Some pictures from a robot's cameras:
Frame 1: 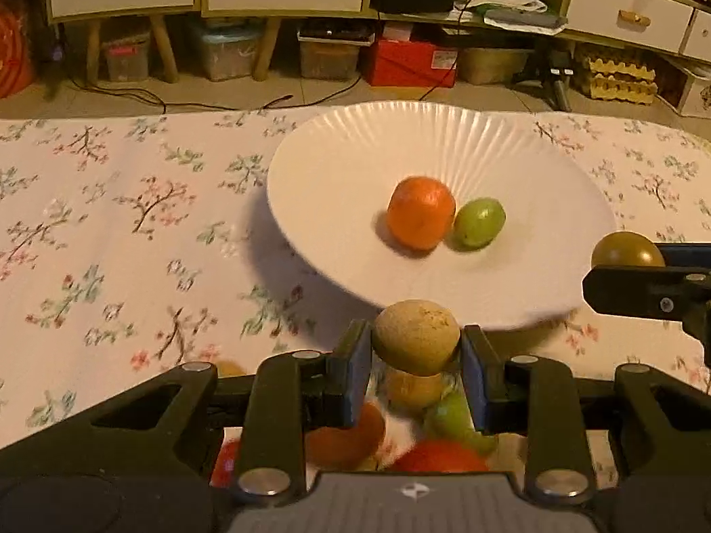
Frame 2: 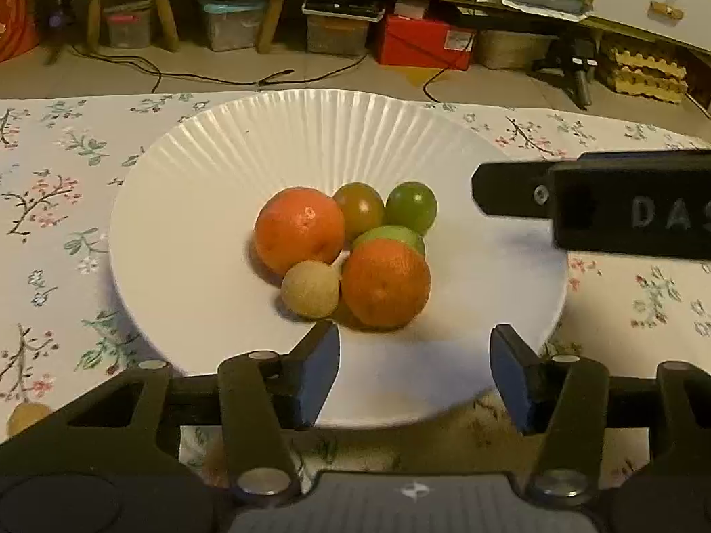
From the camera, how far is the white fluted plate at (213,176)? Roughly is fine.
The camera is separated from the white fluted plate at (213,176) by 0.25 meters.
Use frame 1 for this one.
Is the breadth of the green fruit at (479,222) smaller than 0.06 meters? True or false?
True.
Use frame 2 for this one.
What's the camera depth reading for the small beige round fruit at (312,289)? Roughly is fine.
From the lens, the small beige round fruit at (312,289) is about 0.20 meters away.
